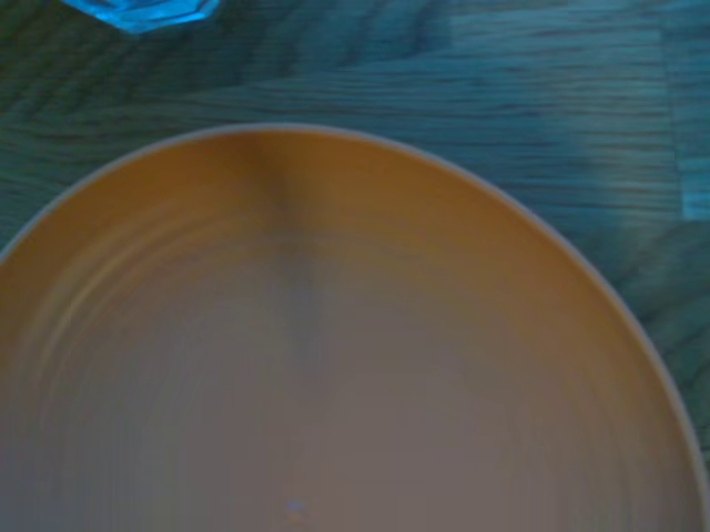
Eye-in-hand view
The depth of pixel 327,501 is 178 mm.
In camera coordinates, pixel 282,314 has a depth of 181 mm.
The scene depth at pixel 543,454 is 160 mm.
In camera coordinates, pixel 64,371 has a depth of 187 mm.
Along the camera's viewing axis, pixel 372,65 is 179 mm out.
The depth of pixel 541,388 is 159 mm.
The distance from the camera to pixel 150,264 is 181 mm.
